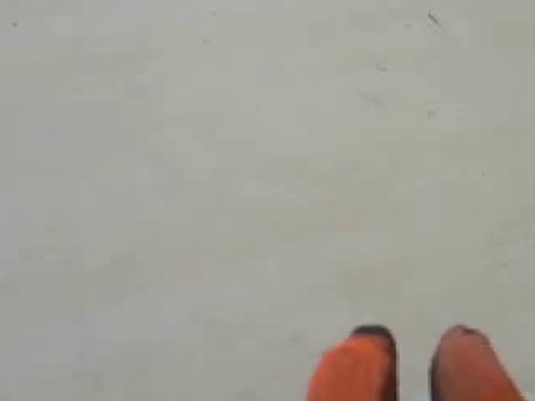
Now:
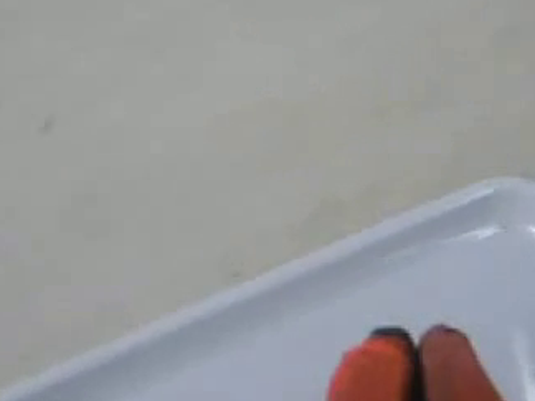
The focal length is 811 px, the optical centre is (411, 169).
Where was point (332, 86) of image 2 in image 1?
out of view
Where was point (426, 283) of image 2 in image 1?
out of view
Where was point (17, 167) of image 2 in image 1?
out of view
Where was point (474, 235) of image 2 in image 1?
out of view
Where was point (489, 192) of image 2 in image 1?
out of view
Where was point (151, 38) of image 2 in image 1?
out of view
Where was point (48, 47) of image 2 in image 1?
out of view
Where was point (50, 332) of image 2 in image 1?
out of view
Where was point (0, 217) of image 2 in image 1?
out of view
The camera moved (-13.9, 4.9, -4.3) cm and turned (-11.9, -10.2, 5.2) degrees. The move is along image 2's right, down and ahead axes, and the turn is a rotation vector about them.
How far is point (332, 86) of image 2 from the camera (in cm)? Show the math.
In image 1: out of view, so can't triangulate
Estimated depth ≈ 35.9 cm
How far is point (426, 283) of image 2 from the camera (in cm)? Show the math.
In image 1: out of view, so can't triangulate
Estimated depth ≈ 31.9 cm
